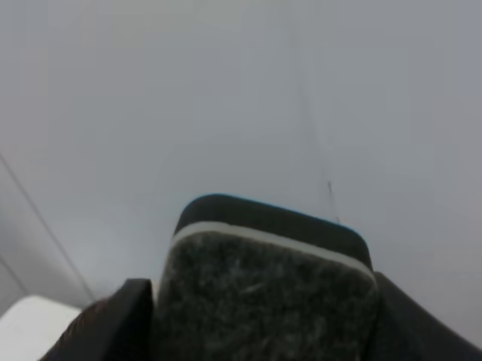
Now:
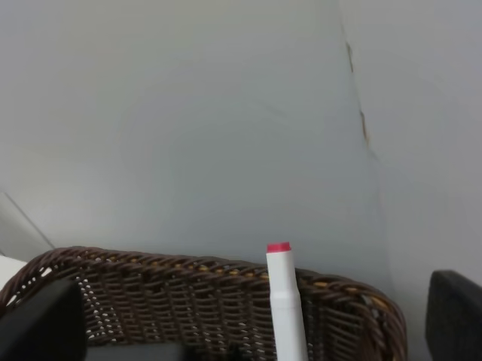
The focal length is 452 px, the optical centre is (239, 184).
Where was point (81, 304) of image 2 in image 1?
on the gripper
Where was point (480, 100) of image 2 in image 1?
[411, 191]
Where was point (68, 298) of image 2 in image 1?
on the gripper
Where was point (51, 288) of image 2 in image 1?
on the gripper
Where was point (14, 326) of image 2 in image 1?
on the gripper
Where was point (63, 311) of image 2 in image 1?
on the gripper
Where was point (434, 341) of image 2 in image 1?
on the gripper
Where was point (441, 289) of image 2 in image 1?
on the gripper
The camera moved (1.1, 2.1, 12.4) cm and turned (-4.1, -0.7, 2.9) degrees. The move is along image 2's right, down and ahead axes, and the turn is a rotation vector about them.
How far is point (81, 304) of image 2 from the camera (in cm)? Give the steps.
Match in image 1: it moves with the camera, so can't triangulate
Estimated depth ~ 12.0 cm
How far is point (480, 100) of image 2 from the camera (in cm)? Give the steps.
Match in image 1: (411, 191)
Lens distortion: small
With the camera's turn undone = (411, 191) rotated by (4.1, 0.7, -2.9) degrees = (417, 150)
Disparity in x = 417 - 480 = -63 px
Pixels from centre = 417 - 239 = 178 px
Depth = (focal length * move right - pixels from centre * move ahead) / disparity = (452 * 1.1 - 178 * 12.4) / (-63) = (497.2 - 2207.2) / (-63) = -1710 / (-63) = 27.1 cm
